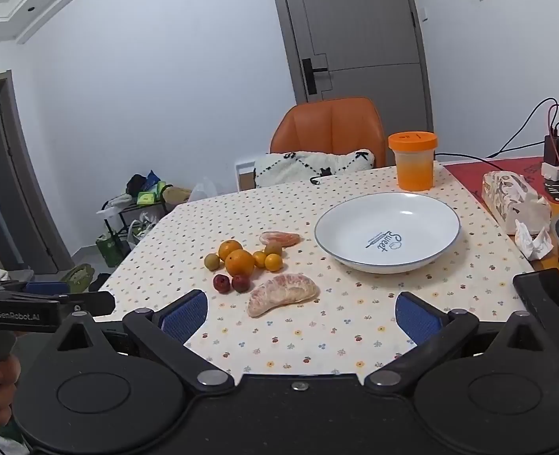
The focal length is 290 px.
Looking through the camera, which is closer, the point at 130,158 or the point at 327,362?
the point at 327,362

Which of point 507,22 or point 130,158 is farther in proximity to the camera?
point 130,158

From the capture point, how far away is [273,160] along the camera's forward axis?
111.9 cm

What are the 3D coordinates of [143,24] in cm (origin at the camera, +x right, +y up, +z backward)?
(-100.6, 143.0, -156.4)

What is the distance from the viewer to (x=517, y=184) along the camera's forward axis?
1.104ft

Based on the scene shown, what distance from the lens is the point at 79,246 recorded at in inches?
99.22

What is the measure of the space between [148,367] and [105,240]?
2.524 m

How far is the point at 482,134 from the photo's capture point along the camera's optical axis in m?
1.106

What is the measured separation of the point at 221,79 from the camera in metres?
1.744

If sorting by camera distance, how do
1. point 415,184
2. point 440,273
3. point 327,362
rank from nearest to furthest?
point 327,362 < point 440,273 < point 415,184

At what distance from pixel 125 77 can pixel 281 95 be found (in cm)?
118.7

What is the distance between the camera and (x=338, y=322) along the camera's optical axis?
305 mm

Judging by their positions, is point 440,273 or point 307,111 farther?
point 307,111

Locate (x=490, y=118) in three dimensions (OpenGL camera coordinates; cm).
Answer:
(92.8, 48.6, -99.5)

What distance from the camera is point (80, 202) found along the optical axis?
228.0 cm

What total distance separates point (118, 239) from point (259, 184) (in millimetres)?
1614

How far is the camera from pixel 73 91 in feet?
5.920

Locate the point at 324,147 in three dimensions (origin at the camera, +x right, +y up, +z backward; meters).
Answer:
(0.181, 0.325, -1.151)

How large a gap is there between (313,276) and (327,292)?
0.042 m

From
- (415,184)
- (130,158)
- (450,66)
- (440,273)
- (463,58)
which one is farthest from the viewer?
(130,158)

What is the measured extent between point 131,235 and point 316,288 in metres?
1.934

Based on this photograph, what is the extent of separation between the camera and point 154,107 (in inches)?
73.06

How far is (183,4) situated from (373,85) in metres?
1.413
